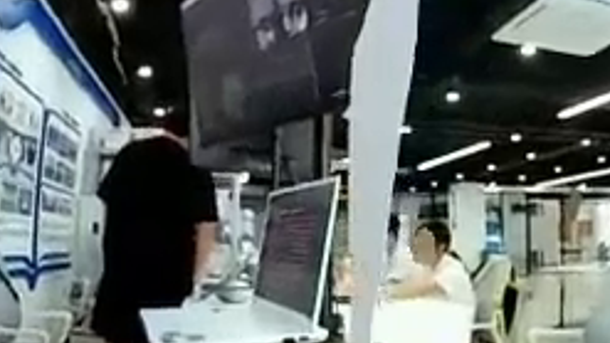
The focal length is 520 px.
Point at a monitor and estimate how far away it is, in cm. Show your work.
Location: (300, 215)
Endpoints: (288, 306), (305, 186)
Size in pixels = sqrt((305 - 288)**2 + (306 - 186)**2) = 121 px
Actual size ~ 21.4 cm
Depth = focal length * actual size / size in pixels = 520 * 21.4 / 121 = 92.0 cm
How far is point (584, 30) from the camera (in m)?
3.354
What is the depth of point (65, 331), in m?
2.231
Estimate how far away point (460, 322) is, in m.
2.185
